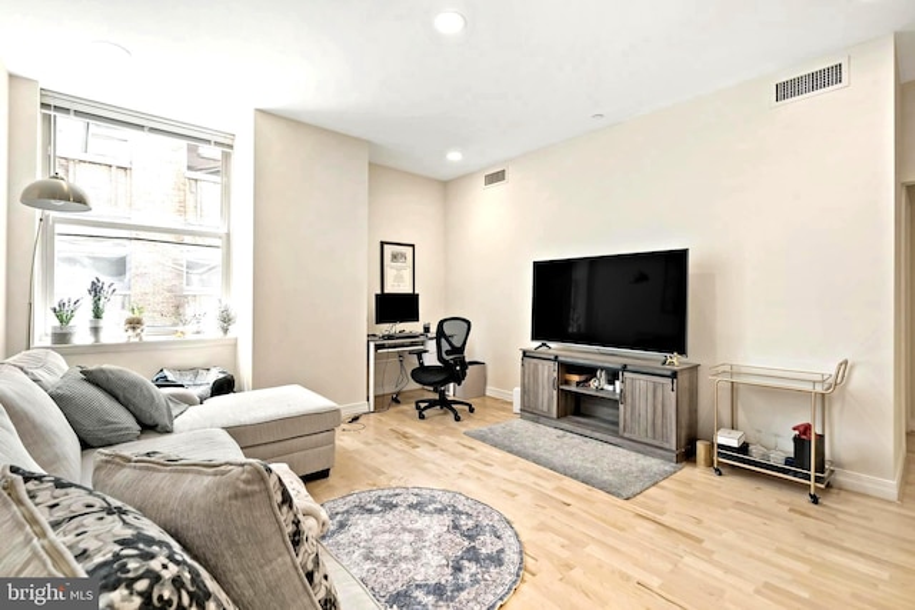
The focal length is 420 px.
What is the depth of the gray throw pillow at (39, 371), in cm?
228.3
